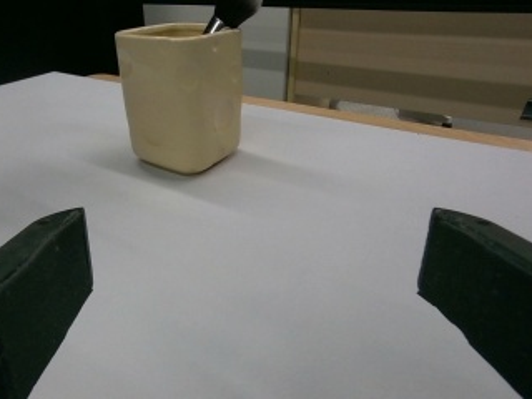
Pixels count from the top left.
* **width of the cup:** 0.097 meters.
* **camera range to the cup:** 0.265 meters.
